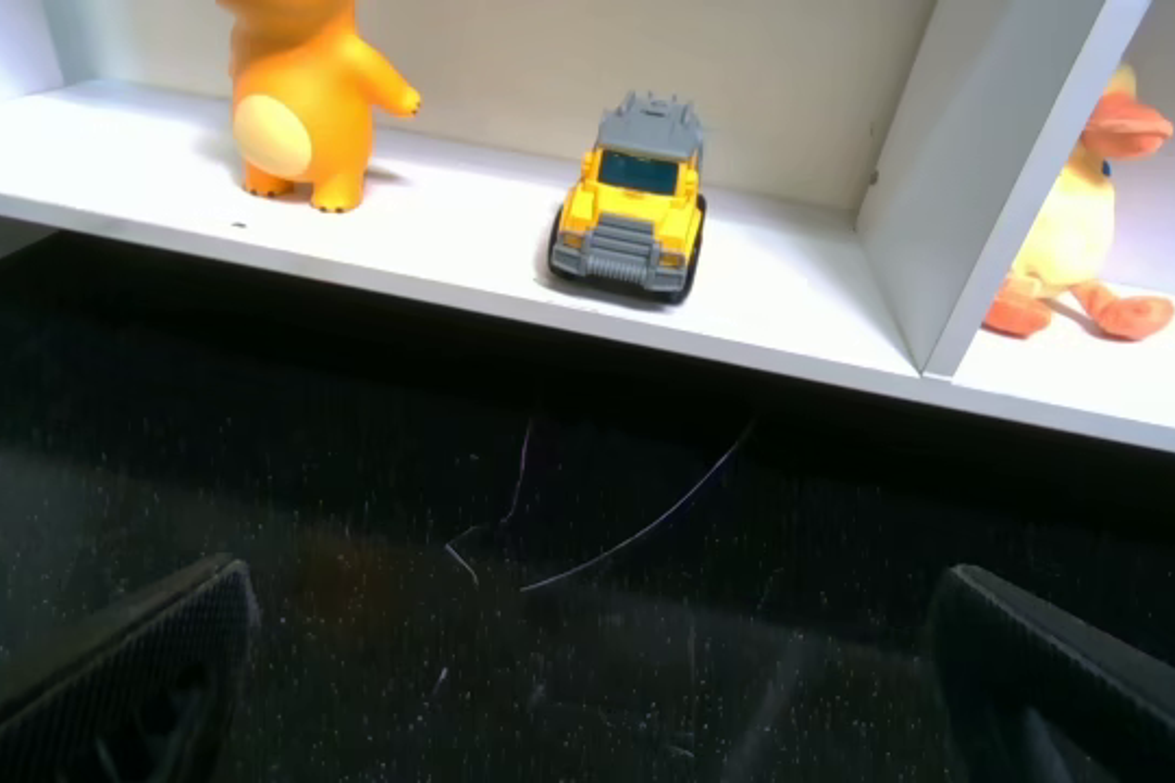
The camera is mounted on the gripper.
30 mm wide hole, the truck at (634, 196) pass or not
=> No.
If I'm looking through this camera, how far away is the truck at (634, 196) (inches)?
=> Estimated at 11.2 in.
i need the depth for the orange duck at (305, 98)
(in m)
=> Roughly 0.308 m from the viewpoint.
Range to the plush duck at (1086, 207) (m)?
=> 0.322 m or so.
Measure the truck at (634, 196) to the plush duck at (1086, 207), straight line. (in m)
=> Approximately 0.217 m.
